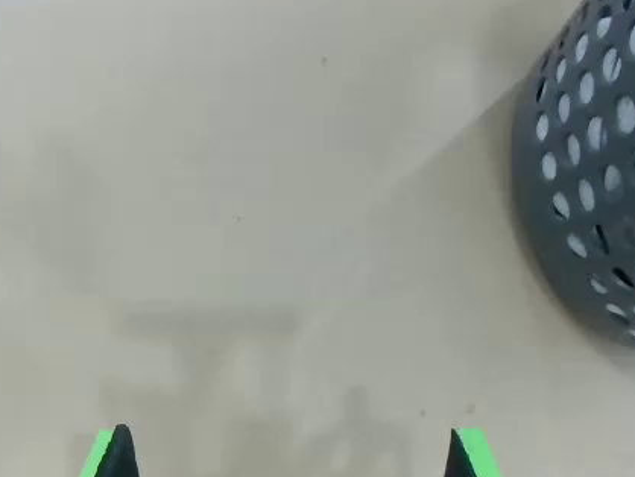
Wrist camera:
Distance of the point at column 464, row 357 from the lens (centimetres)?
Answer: Close to 26.2 cm.
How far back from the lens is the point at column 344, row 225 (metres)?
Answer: Close to 0.262 m.
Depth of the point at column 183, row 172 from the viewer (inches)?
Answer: Around 9.9 in.
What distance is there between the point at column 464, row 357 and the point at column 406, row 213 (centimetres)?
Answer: About 7.7 cm.
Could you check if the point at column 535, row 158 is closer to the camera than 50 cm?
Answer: Yes.
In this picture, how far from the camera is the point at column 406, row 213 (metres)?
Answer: Around 0.271 m.
